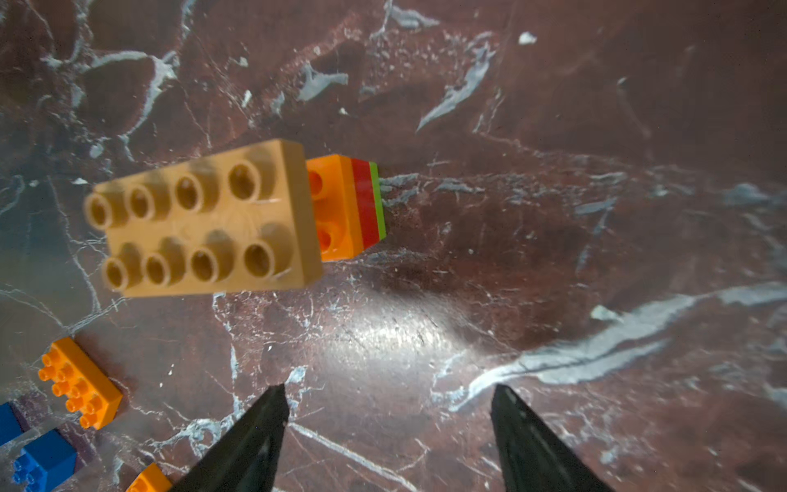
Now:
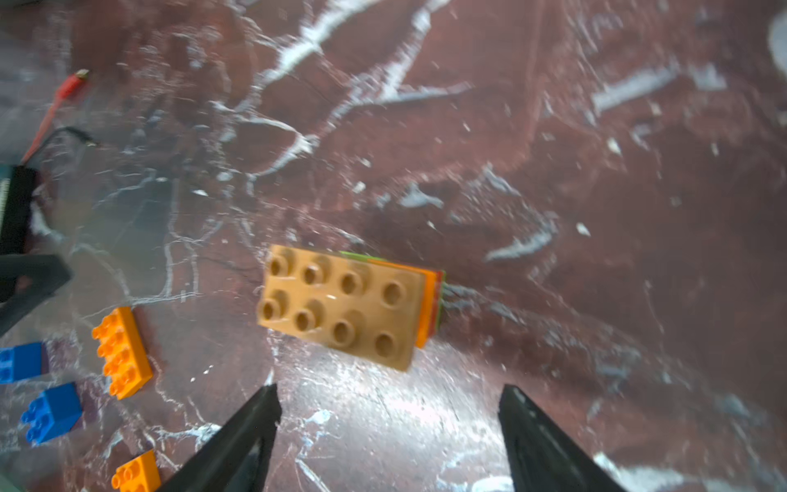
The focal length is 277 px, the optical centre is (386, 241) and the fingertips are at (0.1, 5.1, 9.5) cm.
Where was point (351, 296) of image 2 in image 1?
[198, 210]
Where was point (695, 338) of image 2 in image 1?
[688, 131]
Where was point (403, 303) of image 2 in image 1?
[263, 188]
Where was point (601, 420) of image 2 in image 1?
[592, 268]
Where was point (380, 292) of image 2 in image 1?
[230, 186]
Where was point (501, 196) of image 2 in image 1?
[415, 35]
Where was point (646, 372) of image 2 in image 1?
[635, 193]
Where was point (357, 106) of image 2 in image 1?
out of view
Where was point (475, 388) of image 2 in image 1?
[445, 285]
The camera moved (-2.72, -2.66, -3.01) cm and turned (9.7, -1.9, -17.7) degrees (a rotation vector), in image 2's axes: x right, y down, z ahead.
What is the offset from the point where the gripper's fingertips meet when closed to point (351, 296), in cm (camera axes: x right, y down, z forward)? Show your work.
Same point in image 1: (198, 210)
Lens distortion: small
With the camera's turn undone = (198, 210) rotated by (-9.7, 1.9, 17.7) degrees = (225, 204)
Parallax in x = 225 - 351 = -126 px
Pixels from centre = 225 - 386 = -161 px
Depth = (focal length * move right - pixels from centre * move ahead) / parallax = (277 * (-2.72) - (-161) * (-3.01)) / (-126) = (-753.44 - 484.61) / (-126) = -1238.05 / (-126) = 9.8 cm
Right of the camera: about -1.3 cm
Down from the camera: about 1.8 cm
Offset = (right, down, depth) - fingertips = (-1.3, 1.8, 9.8) - (0.1, 5.1, 9.5) = (-1.4, -3.3, 0.3) cm
Between the fingers? no
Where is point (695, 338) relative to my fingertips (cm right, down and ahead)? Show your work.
Same point in image 1: (688, 131)
Lens distortion: small, but non-square pixels can throw off triangulation
Depth: about 12.0 cm
Right of the camera: about 13.4 cm
Down from the camera: about 3.9 cm
Offset = (right, down, depth) - fingertips = (13.4, 3.9, 12.0) - (0.1, 5.1, 9.5) = (13.3, -1.2, 2.5) cm
Between the fingers? no
